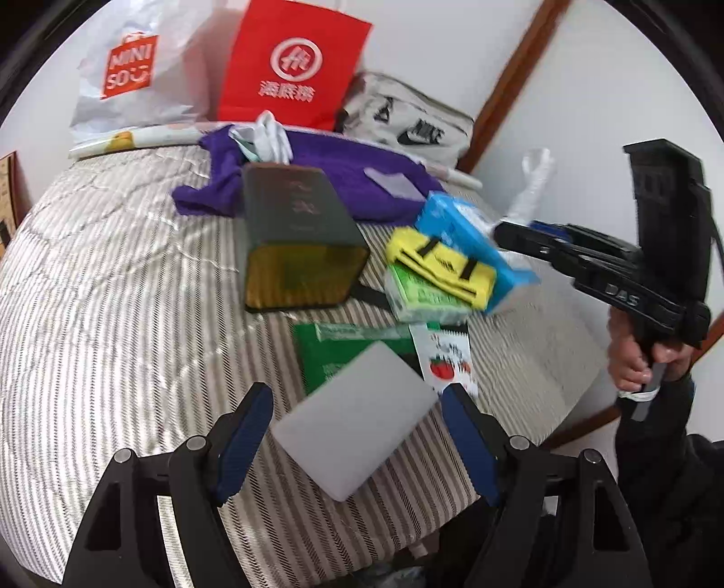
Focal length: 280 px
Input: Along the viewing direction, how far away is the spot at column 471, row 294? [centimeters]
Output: 22.2 centimeters.
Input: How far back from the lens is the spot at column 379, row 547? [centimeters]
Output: 11.7 centimeters.
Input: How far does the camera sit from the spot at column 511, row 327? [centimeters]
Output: 29.8 centimeters.
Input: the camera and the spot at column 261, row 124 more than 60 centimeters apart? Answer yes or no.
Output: No.
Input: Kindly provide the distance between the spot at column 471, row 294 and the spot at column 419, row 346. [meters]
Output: 0.066 meters.
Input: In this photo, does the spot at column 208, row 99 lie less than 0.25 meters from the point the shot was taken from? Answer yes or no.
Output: No.
